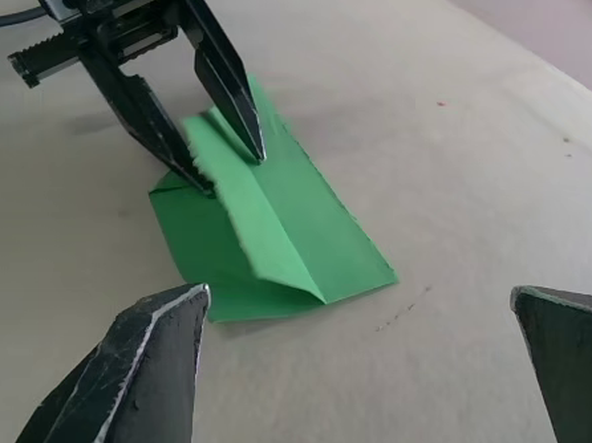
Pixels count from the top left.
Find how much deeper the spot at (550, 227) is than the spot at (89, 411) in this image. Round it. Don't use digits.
sixteen centimetres
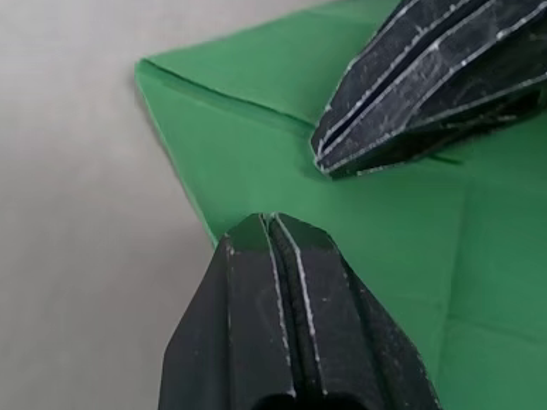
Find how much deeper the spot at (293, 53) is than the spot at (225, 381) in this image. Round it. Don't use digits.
six centimetres
